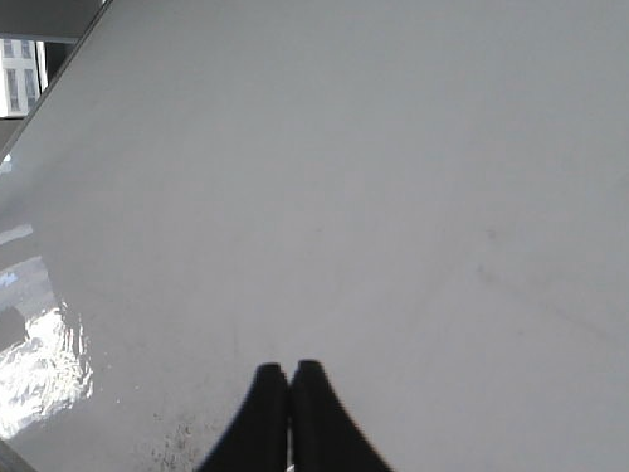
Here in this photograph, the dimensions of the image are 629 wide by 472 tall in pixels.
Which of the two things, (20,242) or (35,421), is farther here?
(20,242)

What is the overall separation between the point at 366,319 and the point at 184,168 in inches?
11.29

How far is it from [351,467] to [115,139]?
0.686m

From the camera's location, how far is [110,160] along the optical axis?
69.3 centimetres

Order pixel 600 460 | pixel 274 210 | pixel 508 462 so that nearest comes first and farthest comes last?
pixel 600 460, pixel 508 462, pixel 274 210

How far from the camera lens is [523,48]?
41.2 centimetres

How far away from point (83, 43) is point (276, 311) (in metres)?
0.661

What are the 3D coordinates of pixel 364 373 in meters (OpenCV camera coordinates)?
(0.029, 0.082, 0.368)

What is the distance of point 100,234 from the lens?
630mm

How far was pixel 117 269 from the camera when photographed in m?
0.578

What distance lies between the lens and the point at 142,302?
1.741ft

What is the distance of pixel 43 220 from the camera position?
2.363 ft

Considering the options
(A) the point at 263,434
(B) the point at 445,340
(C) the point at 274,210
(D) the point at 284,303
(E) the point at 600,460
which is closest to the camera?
(A) the point at 263,434

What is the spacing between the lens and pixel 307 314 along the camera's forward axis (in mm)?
417

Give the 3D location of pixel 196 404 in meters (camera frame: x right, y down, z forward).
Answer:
(-0.083, 0.119, 0.433)

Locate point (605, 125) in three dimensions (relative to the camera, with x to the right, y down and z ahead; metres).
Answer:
(0.162, -0.062, 0.354)

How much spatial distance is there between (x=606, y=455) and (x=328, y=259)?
208 millimetres

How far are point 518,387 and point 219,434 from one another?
0.651 feet

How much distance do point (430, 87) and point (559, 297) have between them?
0.188 metres

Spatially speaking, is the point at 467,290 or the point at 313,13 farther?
the point at 313,13

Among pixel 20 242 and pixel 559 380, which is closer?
pixel 559 380

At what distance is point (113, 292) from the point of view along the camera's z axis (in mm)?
564

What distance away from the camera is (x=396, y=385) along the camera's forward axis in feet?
1.157
